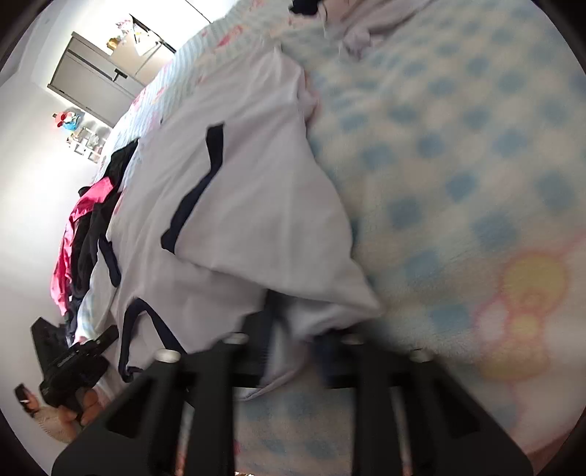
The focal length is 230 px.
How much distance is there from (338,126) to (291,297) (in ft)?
0.315

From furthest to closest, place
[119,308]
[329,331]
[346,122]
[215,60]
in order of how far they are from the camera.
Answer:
[215,60]
[119,308]
[346,122]
[329,331]

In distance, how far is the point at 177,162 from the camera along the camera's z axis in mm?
225

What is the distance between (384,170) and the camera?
0.301 ft

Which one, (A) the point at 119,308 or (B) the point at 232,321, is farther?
(A) the point at 119,308

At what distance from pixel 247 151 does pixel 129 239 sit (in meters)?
0.193

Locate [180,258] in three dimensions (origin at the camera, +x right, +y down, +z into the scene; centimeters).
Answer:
(-7.2, 1.3, 13.5)

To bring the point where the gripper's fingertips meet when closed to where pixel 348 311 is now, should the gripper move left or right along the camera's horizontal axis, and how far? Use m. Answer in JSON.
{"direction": "right", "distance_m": 0.021}

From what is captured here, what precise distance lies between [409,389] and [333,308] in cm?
4.5

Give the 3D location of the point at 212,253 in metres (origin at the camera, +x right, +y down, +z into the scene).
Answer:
(-0.043, 0.008, 0.119)

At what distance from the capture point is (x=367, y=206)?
0.301ft

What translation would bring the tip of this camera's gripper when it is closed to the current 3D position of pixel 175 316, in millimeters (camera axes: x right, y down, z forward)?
(-79, 15, 1)

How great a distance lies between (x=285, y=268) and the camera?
0.096 m

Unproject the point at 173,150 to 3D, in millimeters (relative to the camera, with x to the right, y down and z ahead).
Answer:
(-162, -121, 261)

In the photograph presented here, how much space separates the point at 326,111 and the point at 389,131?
5.2 centimetres

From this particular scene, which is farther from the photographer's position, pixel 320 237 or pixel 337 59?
pixel 337 59

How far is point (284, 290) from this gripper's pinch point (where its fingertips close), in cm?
3.9

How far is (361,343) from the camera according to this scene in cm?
7.8

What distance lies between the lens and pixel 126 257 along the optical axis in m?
0.207

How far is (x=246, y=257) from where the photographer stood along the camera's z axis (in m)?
0.108

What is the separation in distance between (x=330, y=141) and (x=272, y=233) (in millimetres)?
60

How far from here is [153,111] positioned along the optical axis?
544 mm

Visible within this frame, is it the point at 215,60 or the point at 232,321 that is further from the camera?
the point at 215,60

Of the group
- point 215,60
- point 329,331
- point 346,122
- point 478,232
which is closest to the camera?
point 478,232

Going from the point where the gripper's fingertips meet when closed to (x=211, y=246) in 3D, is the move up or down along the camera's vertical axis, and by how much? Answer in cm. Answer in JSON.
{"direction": "up", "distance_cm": 3.2}

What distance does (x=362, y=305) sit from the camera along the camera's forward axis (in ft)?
0.268

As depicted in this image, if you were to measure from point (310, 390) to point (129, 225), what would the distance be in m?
0.281
